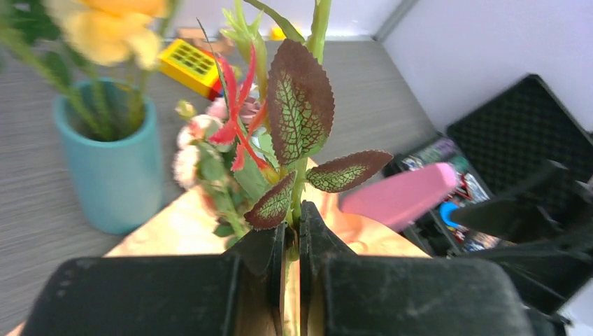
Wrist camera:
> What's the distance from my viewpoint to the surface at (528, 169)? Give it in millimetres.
Looks like 648 mm.
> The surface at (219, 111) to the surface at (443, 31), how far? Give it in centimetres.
Roughly 64 cm in a straight line.
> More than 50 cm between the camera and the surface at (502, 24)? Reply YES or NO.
YES
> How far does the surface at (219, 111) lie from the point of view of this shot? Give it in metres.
I'd estimate 0.49 m.
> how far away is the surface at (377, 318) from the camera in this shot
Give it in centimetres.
About 3 cm.
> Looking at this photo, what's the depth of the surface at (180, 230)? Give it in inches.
Roughly 17 in.
